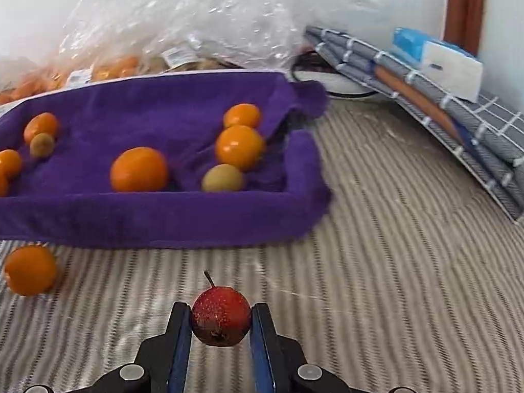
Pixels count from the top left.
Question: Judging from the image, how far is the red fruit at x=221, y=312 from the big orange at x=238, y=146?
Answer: About 13.4 centimetres, straight-line.

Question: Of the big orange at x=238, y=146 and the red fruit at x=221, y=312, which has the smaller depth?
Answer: the red fruit

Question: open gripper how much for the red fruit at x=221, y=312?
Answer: roughly 2.1 centimetres

